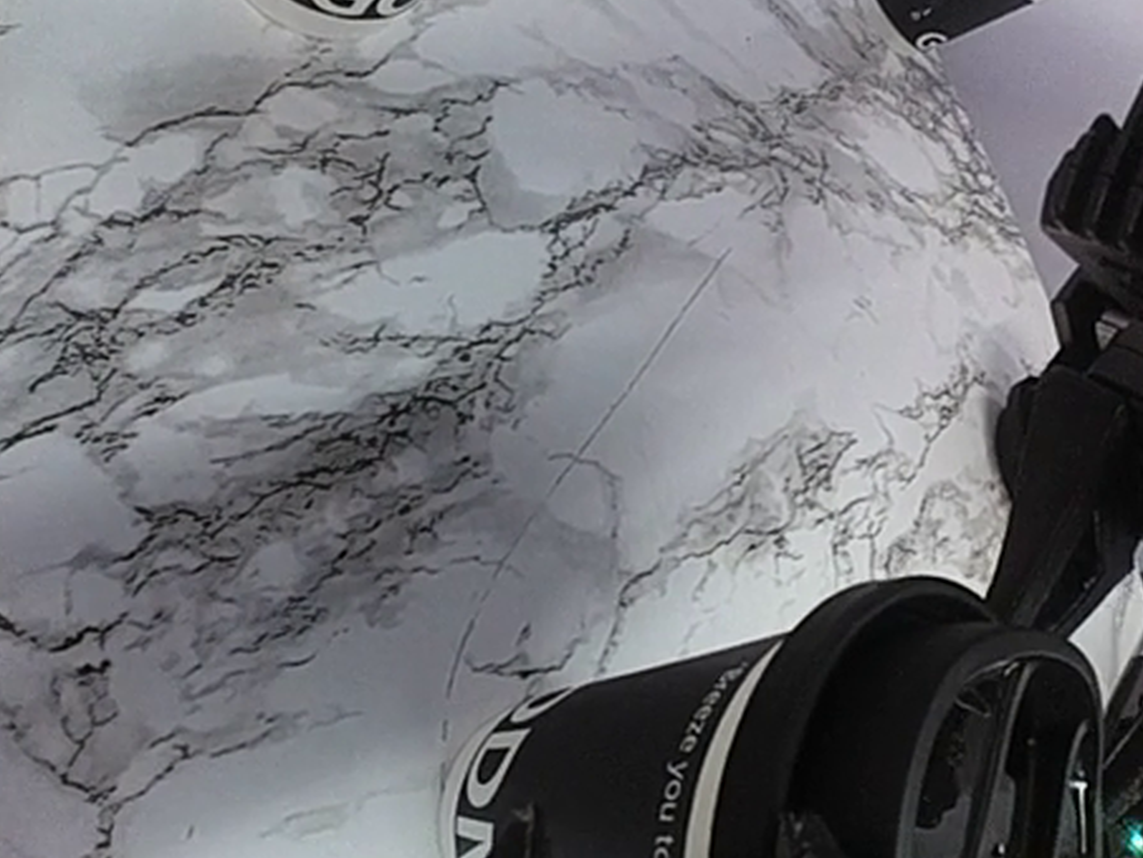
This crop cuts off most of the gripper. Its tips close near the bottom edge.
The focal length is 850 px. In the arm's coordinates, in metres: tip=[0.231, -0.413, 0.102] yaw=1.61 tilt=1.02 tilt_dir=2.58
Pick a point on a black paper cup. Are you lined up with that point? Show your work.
Black paper cup: at (658, 775)
Spot straight below the gripper: (349, 783)
Offset right in the image: about 0.012 m
Offset up in the image: about 0.009 m
Image right, in the arm's axes = (cos(yaw), sin(yaw)) = (cos(1.61), sin(1.61)) = (-0.039, 0.999)
Image up, in the arm's axes = (-sin(yaw), cos(yaw)) = (-0.999, -0.039)
Move = offset right * image right + offset up * image up = 0.012 * (-0.039, 0.999) + 0.009 * (-0.999, -0.039) = (-0.009, 0.012) m
New position = tip + move = (0.231, -0.413) + (-0.009, 0.012) = (0.222, -0.401) m
Length of the move = sqrt((-0.009)^2 + 0.012^2) = 0.015 m
Lined up (within 0.02 m)? 0.015 < 0.02, so yes
